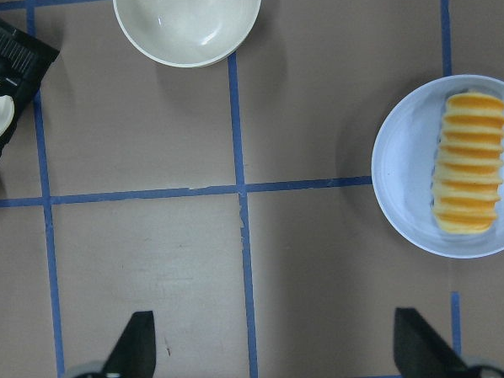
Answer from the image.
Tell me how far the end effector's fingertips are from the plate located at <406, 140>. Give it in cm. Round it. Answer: 35
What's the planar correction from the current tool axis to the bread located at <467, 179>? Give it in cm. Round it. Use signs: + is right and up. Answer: [22, 3]
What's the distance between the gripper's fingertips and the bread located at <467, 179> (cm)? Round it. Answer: 33
